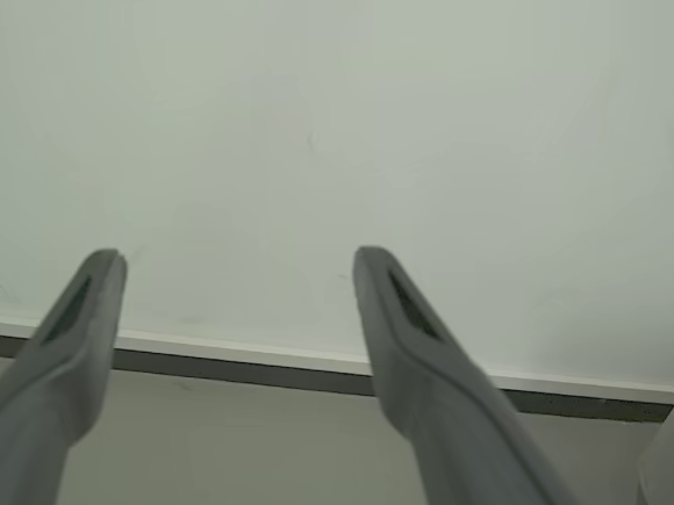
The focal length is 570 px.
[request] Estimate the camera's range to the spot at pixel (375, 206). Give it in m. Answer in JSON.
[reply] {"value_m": 0.715}
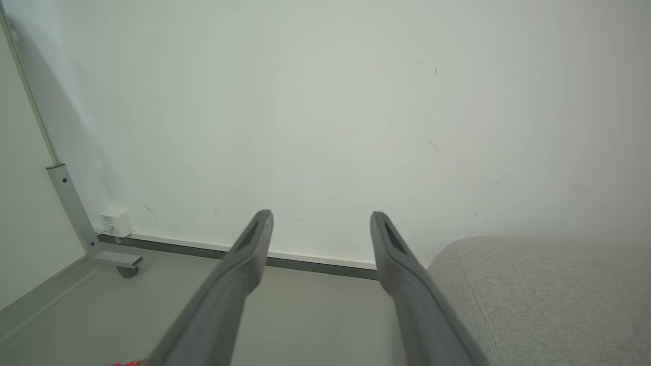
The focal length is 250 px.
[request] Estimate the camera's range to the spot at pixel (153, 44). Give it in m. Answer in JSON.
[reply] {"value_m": 0.604}
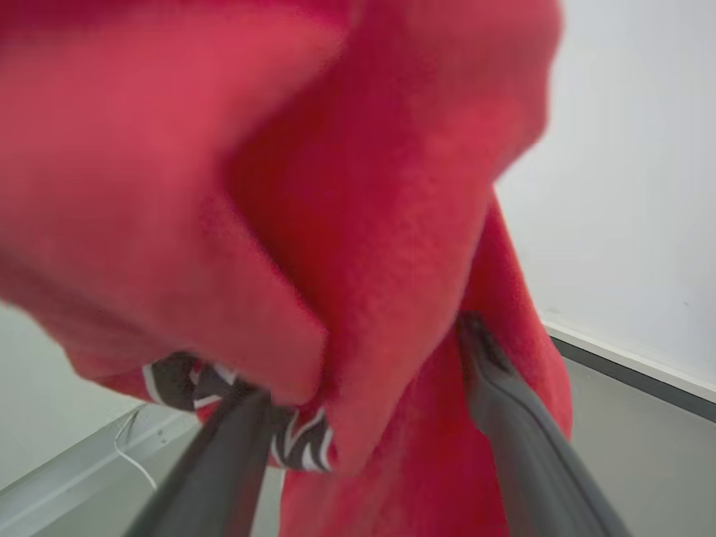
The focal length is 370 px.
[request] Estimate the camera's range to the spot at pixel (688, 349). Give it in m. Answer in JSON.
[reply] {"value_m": 0.536}
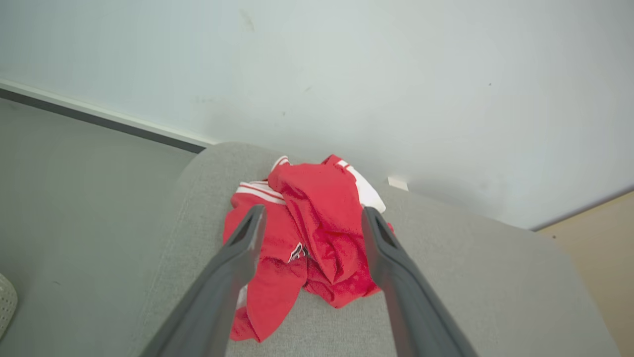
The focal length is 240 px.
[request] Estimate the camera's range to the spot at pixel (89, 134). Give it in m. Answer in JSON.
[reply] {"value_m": 0.607}
